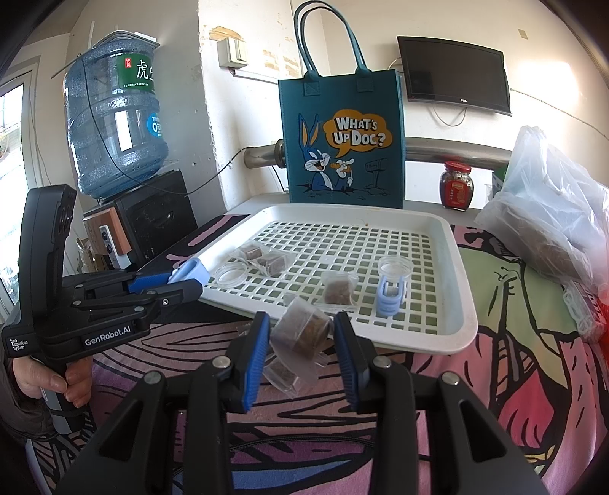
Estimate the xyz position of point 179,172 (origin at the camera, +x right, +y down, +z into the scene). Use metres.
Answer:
(-0.312, -0.215, 0.508)

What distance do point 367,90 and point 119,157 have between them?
0.517m

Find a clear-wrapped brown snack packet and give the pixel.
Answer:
(302, 331)

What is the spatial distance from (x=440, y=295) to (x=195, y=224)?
0.584m

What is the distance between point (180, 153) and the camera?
1.766ft

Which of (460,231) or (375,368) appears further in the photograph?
(460,231)

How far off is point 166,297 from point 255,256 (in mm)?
149

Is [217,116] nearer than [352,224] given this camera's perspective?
No

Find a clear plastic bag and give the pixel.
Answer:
(552, 213)

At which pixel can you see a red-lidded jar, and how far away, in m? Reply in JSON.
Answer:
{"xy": [456, 187], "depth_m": 0.397}

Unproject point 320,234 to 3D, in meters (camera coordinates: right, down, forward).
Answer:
(0.028, -0.034, 0.350)

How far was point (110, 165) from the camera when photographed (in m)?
0.332

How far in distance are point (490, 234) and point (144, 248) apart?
0.680 m

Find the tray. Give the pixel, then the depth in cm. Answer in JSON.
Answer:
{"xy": [453, 328], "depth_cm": 15.7}

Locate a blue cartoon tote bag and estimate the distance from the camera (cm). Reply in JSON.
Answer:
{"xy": [343, 133], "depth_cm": 42.6}

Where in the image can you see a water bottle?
[113, 125]

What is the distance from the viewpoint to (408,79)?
100.1 cm

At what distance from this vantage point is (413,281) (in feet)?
0.750

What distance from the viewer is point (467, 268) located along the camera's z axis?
246mm

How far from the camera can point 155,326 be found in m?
0.226

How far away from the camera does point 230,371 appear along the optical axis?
73mm

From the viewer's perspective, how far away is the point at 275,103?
2.305ft

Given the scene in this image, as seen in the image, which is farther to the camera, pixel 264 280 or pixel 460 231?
pixel 460 231
